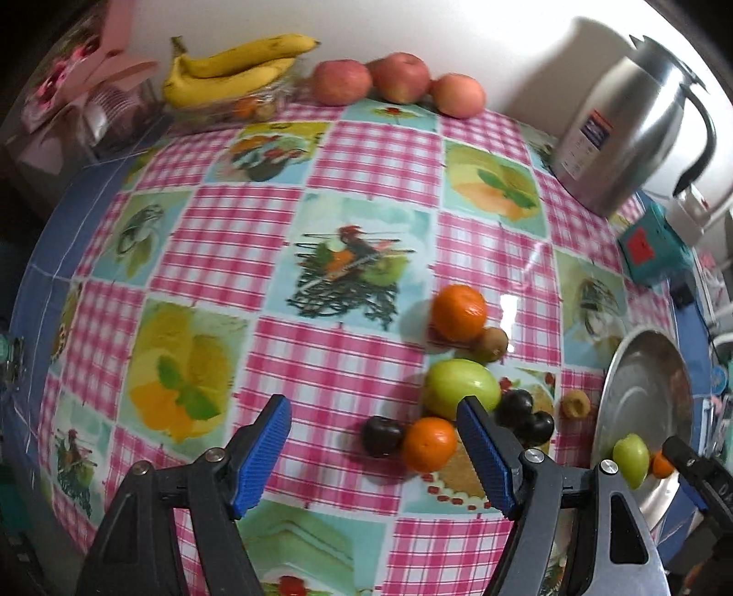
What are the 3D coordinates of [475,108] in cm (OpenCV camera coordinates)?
(13.5, -27.7, 26.8)

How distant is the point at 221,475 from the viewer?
0.065m

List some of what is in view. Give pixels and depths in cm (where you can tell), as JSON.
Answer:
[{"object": "steel kettle", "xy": [628, 129]}, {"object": "steel bowl", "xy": [642, 385]}, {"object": "teal box", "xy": [653, 250]}, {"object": "kiwi", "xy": [491, 344], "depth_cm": 17.6}, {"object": "small brown fruit", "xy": [576, 405], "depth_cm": 17.1}, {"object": "green fruit", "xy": [461, 386], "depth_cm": 15.6}]

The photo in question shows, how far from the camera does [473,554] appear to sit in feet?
0.483

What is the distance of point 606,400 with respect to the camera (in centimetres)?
15.7

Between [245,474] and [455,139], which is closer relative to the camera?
[245,474]

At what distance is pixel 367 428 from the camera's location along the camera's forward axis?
0.164 m

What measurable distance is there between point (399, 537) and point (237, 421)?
0.460 ft

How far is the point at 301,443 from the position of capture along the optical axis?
0.567 ft

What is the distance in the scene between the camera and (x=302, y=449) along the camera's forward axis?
171mm

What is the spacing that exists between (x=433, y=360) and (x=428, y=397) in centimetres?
3.8

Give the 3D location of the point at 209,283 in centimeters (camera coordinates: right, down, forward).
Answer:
(-13.3, -3.3, 20.3)

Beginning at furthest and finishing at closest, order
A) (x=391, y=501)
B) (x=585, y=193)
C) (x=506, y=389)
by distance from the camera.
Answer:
1. (x=585, y=193)
2. (x=506, y=389)
3. (x=391, y=501)

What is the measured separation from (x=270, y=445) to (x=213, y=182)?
0.274 metres

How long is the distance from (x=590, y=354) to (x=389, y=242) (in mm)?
212

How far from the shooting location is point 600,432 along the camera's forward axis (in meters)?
0.149

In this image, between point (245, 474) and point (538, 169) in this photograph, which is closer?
point (245, 474)

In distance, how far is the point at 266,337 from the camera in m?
0.194
